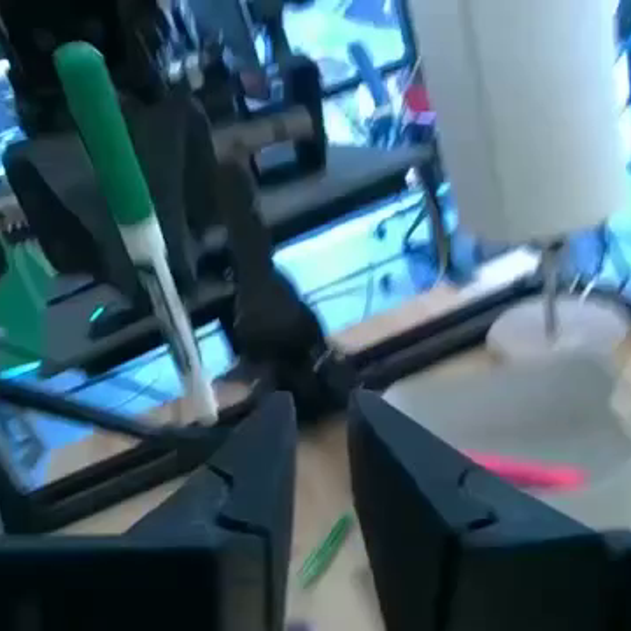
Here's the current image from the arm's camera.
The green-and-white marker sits 0.139 metres from the camera.
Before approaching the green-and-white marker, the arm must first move 0.057 metres to the left and 0.065 metres up.
